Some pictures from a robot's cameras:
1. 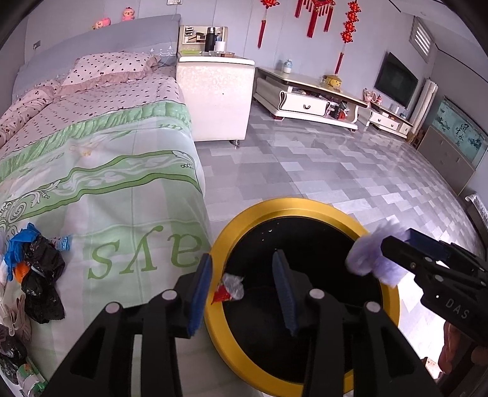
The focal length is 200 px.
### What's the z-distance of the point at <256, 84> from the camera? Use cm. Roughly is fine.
Looks like 210 cm.

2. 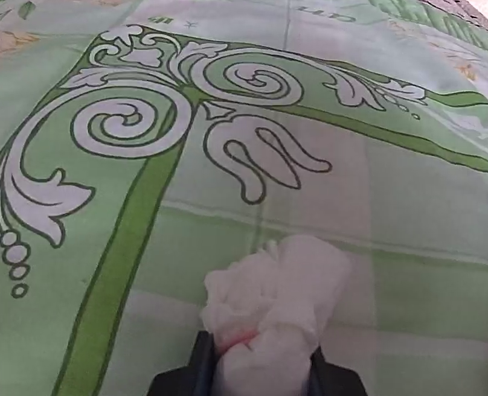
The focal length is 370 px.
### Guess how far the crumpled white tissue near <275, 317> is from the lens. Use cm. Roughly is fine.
Its depth is about 11 cm.

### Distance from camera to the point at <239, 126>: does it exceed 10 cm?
yes

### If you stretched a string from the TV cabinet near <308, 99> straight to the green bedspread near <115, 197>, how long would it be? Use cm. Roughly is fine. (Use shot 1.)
Straight line: 198 cm.

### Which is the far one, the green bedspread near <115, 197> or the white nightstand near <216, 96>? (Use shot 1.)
It would be the white nightstand.

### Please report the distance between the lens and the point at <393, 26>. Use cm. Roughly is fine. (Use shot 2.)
37 cm from the camera.

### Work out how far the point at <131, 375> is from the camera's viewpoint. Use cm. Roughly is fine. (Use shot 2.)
It's roughly 11 cm from the lens.

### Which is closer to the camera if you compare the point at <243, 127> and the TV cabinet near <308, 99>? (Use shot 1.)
Closer: the point at <243, 127>

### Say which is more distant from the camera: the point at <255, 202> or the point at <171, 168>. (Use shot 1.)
The point at <255, 202> is further away.

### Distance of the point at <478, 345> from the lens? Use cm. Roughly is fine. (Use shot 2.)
Looks like 13 cm.

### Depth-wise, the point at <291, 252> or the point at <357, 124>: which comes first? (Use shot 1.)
The point at <291, 252>, by the look of it.

